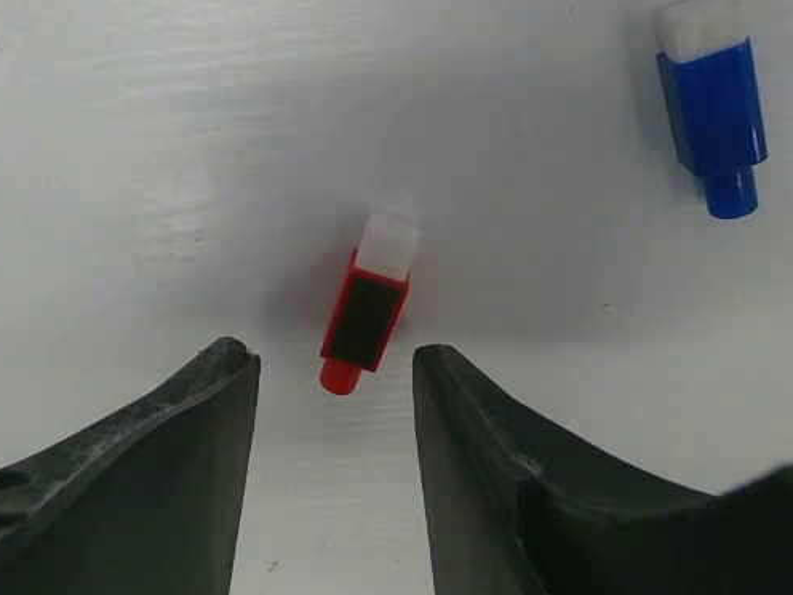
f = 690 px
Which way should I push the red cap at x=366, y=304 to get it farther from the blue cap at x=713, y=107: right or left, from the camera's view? left
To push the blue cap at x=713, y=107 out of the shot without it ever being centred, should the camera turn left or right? left
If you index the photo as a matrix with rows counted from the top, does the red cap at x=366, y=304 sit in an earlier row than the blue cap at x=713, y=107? no
